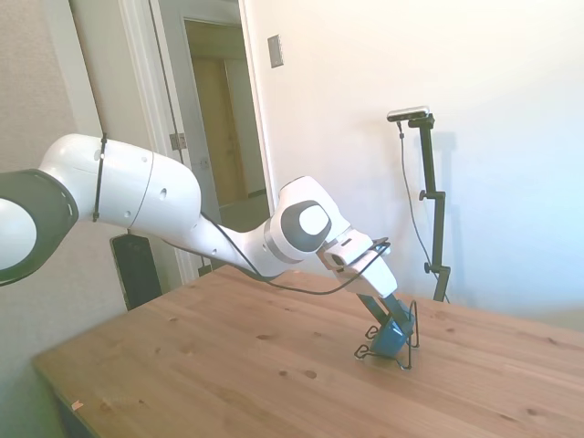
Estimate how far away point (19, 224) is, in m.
0.333
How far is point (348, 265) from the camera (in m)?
0.616
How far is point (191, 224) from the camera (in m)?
0.500
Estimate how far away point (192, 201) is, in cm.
48.2
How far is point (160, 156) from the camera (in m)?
0.472
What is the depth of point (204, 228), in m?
0.593
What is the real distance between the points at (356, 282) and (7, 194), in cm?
53.2
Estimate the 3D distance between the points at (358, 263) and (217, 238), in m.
0.242
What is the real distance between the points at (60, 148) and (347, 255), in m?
0.431
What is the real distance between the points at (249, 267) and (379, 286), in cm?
22.8
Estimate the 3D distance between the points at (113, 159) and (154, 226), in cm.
9.9
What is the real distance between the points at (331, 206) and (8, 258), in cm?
47.5
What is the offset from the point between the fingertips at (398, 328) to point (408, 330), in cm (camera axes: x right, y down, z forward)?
0.4, -0.9, -4.7
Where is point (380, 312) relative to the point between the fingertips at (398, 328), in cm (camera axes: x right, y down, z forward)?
-2.3, -1.9, 4.0
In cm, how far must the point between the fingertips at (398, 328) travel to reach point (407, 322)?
5.4
